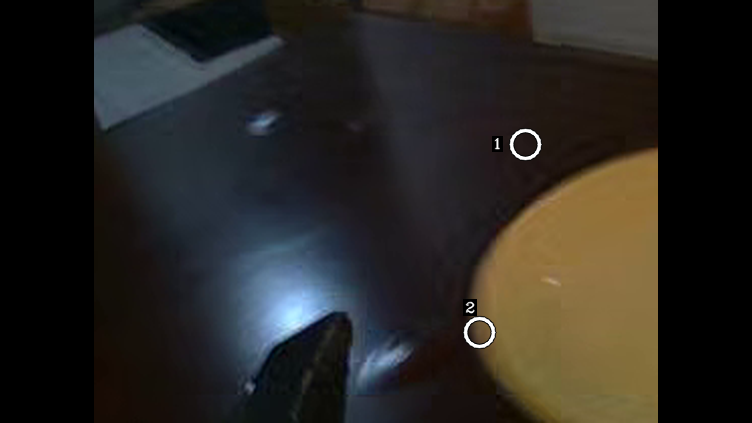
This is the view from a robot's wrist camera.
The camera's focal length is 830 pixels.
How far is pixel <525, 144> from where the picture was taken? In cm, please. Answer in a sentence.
I'd say 47.2 cm.
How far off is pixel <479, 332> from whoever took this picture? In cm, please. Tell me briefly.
Maybe 33.1 cm.
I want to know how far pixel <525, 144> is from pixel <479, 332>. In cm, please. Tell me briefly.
About 17.2 cm.
